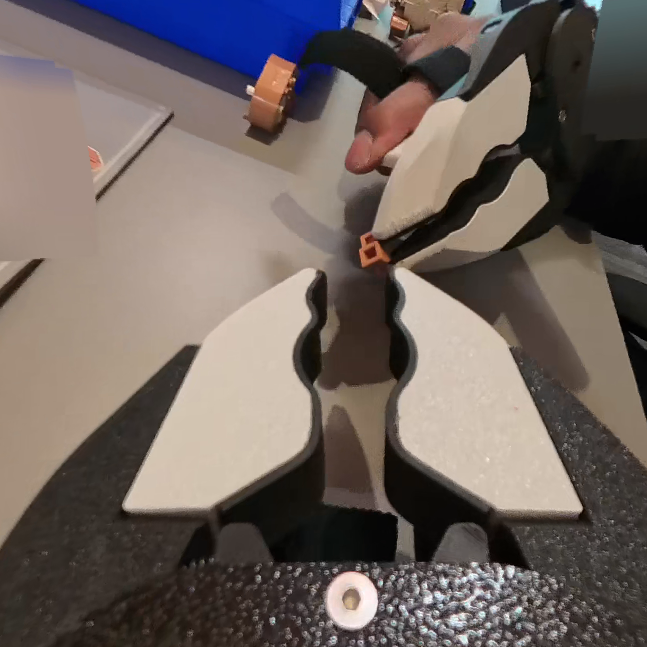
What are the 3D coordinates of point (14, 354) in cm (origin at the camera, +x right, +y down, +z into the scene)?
(-11.0, 1.0, 16.5)

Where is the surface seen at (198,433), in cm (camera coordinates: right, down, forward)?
(-2.1, 1.9, 7.6)

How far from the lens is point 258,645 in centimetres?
4.7

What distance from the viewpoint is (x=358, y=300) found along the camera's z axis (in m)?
0.225

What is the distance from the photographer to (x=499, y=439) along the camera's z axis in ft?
0.235

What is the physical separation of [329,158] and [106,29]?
0.564 ft

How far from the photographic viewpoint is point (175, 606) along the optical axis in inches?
2.01

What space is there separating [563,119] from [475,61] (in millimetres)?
57

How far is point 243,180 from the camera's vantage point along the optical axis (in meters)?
0.251

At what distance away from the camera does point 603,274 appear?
0.311 m

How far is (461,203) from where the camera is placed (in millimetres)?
169

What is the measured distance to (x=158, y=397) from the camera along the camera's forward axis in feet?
0.275

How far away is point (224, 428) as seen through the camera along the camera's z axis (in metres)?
0.077

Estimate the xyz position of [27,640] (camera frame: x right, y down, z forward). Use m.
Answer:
(-0.033, 0.036, 0.053)
